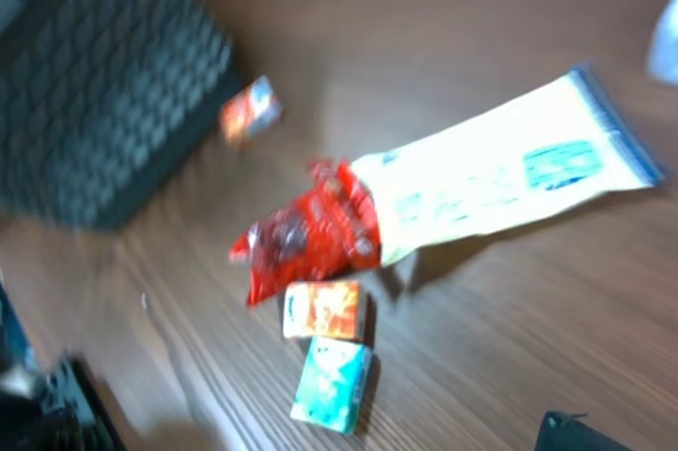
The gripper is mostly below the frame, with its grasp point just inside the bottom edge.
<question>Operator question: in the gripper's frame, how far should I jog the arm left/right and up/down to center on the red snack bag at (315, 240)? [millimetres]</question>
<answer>Right: 4 mm, then down: 99 mm</answer>
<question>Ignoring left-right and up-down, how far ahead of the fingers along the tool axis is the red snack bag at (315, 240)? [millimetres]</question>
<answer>349 mm</answer>
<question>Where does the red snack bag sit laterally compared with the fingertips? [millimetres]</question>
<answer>Right: 4 mm</answer>
